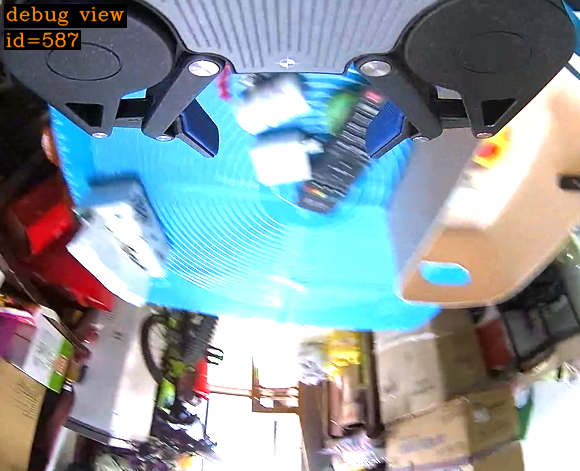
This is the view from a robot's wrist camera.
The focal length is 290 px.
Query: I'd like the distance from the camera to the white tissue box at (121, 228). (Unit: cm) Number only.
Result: 30.7
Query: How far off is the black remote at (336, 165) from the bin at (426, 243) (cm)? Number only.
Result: 11.5
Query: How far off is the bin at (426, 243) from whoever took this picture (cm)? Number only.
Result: 23.3
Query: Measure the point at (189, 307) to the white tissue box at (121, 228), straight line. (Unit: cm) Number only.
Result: 27.8
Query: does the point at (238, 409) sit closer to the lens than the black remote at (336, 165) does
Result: no
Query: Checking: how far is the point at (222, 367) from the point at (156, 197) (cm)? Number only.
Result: 223.7
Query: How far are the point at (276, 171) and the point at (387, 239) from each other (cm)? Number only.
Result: 20.2
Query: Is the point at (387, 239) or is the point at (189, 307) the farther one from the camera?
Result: point at (189, 307)
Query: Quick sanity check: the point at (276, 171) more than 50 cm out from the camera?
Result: no
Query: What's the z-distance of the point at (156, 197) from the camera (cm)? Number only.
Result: 34.0
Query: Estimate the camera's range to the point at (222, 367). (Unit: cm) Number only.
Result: 221.7
